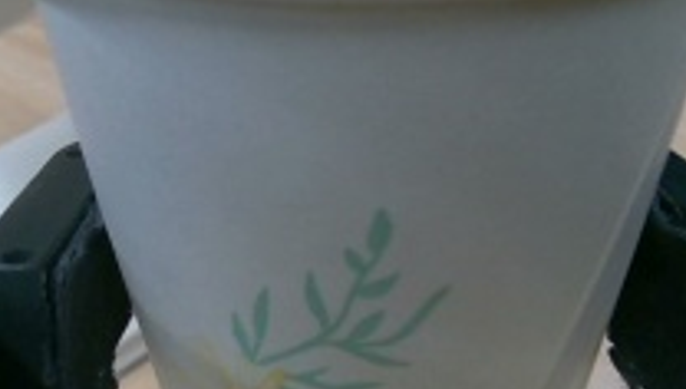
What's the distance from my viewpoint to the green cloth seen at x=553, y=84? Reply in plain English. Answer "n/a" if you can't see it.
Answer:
n/a
